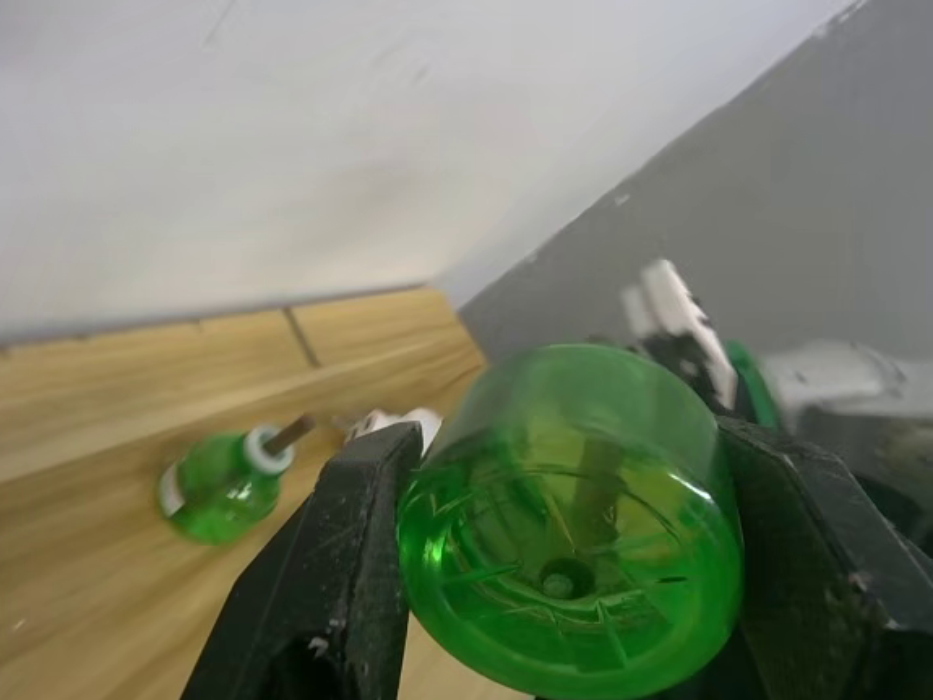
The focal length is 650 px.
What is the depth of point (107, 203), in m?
0.243
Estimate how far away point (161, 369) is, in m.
0.319
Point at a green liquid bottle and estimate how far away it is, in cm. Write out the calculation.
Position in the image: (573, 522)
Opposite edges: (398, 523), (739, 523)
Apparent size = 739 - 398 = 341 px
Physical size ≈ 4.1 cm
Depth = focal length * physical size / apparent size = 650 * 4.1 / 341 = 7.8 cm
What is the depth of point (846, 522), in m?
0.064
